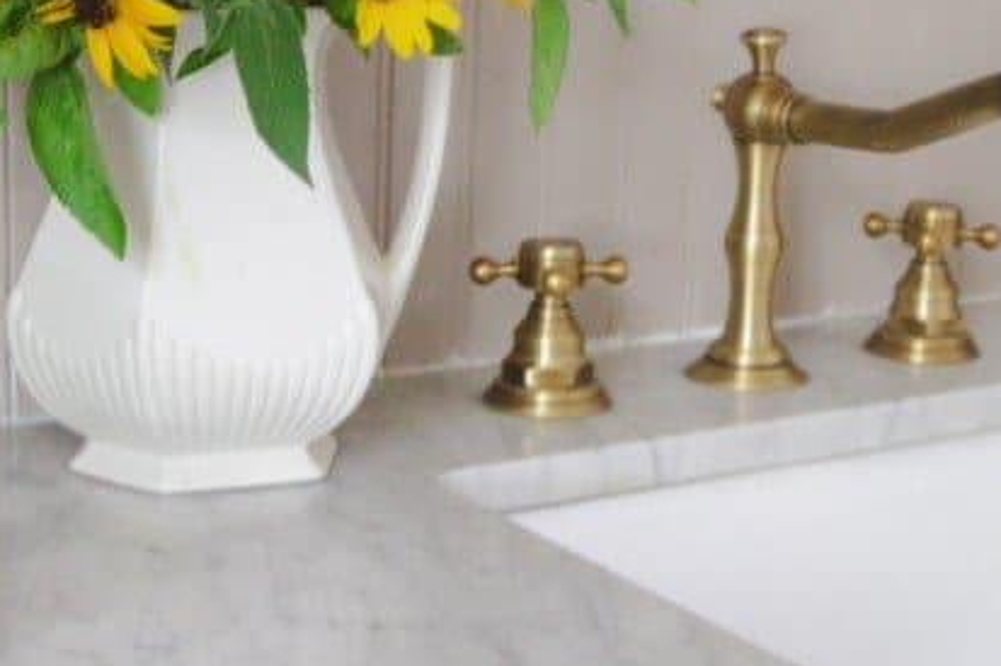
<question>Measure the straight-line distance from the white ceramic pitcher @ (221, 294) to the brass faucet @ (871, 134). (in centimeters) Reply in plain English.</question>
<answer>A straight line from the white ceramic pitcher @ (221, 294) to the brass faucet @ (871, 134) would be 33.6 centimeters long.</answer>
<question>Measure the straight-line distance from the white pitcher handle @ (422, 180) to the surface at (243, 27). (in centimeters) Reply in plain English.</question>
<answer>A straight line from the white pitcher handle @ (422, 180) to the surface at (243, 27) would be 17.0 centimeters long.</answer>
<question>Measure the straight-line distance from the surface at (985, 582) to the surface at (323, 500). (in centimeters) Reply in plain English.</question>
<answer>A straight line from the surface at (985, 582) to the surface at (323, 500) would be 39.8 centimeters long.</answer>
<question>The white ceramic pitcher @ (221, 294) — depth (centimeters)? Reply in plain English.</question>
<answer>From the viewpoint of this photo, the white ceramic pitcher @ (221, 294) is 163.3 centimeters away.</answer>
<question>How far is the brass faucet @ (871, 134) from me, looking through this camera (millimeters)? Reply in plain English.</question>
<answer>The estimated depth of the brass faucet @ (871, 134) from the camera is 1810 millimeters.</answer>
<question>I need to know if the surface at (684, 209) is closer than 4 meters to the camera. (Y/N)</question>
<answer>Y</answer>
